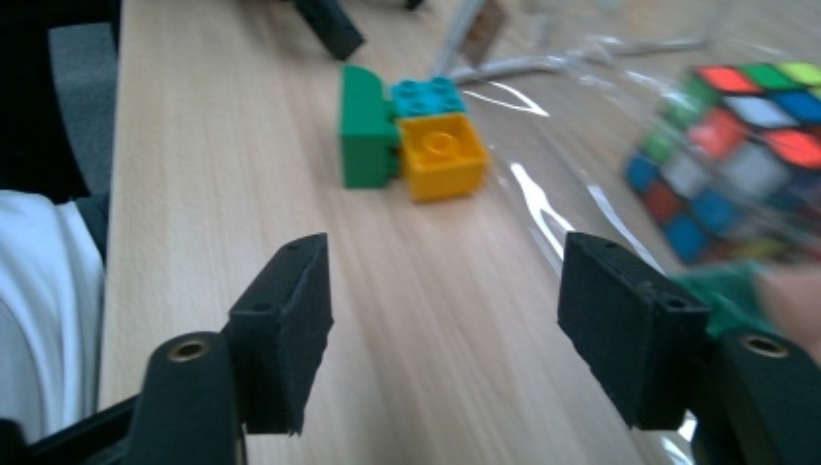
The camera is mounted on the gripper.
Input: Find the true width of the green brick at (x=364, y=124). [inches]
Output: 0.8 inches
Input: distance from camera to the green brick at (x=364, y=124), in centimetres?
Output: 16.5 centimetres
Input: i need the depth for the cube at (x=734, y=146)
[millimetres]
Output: 142 millimetres
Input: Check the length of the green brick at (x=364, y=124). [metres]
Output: 0.051 metres
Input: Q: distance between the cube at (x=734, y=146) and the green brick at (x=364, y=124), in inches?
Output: 5.2 inches
